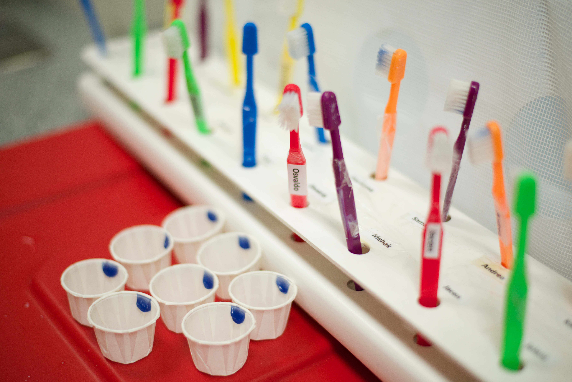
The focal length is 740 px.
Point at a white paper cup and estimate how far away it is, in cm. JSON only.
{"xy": [218, 337], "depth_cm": 52.7}
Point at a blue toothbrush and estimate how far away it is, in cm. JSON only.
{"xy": [249, 98], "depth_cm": 58.8}
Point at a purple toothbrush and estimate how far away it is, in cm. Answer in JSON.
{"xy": [343, 183], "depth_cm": 49.5}
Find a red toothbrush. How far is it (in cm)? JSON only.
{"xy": [433, 219], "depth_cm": 44.3}
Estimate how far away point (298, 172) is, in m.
0.532
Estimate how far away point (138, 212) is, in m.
0.675
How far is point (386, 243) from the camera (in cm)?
51.8
